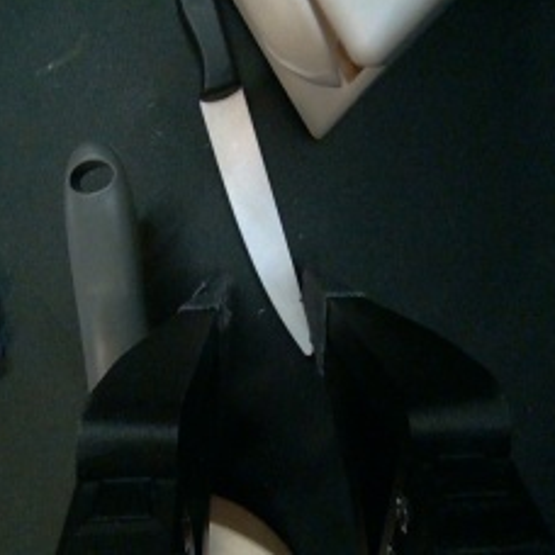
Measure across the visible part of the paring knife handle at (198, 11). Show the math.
Physical size ≈ 1.3 cm
Edge pixels: (184, 16), (216, 5)
Apparent size = √((216 - 184)² + (16 - 5)²) = 34 px
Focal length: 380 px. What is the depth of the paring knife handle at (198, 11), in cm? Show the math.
Distance = focal length · physical size / apparent size = 380 · 1.3 / 34 = 14.5 cm
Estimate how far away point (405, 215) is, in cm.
14.8
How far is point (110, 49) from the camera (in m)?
0.144
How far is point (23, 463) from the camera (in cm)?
14.0
